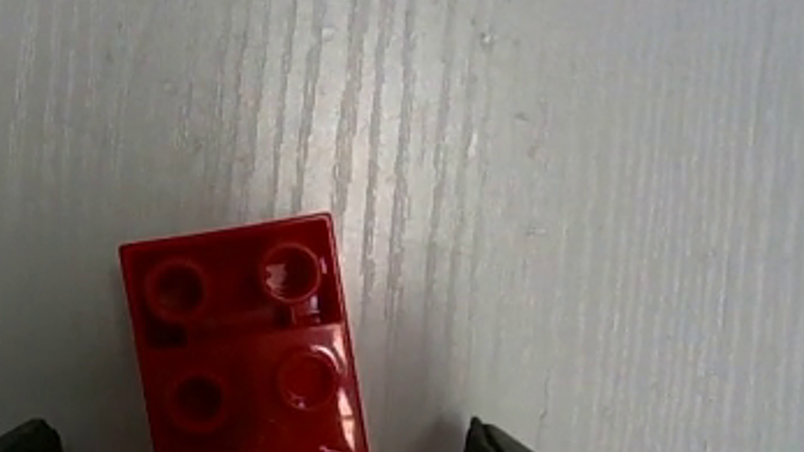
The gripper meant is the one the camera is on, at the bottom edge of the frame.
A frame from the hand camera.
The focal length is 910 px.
how far r the fingers from the red lego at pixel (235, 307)
Tell me briefly.
Estimated at 1.1 in.
